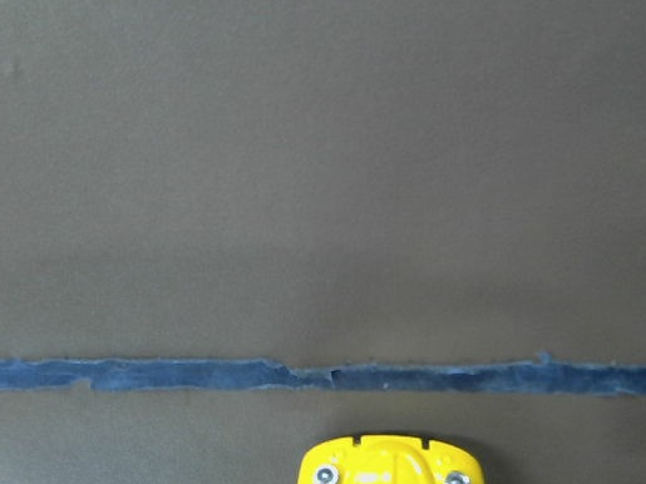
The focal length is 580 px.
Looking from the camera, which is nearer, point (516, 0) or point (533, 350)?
point (516, 0)

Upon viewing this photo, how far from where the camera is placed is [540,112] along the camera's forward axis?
0.429ft

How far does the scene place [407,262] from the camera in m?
0.14

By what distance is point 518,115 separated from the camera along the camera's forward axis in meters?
0.13

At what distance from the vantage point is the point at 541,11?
0.12 metres

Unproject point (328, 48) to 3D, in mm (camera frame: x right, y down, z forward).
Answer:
(1, -44, 133)

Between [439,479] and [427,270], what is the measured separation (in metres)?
0.05

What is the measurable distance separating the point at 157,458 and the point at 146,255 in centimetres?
6.1

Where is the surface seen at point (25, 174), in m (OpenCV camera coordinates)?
(-0.075, -0.017, 0.151)

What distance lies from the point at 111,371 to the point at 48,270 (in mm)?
32

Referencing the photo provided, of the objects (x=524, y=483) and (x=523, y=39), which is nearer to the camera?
(x=523, y=39)

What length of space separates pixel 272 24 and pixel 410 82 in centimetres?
3.4

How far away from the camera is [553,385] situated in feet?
0.49

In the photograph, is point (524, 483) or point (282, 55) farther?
point (524, 483)

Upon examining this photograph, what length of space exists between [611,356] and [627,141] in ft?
0.18

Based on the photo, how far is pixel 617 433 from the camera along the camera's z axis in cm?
15.0

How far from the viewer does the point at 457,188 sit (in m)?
0.14

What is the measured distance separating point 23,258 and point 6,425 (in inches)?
2.07

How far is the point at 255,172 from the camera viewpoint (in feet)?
0.47

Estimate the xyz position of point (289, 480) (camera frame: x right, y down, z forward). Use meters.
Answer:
(-0.009, 0.067, 0.167)

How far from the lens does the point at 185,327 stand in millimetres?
158
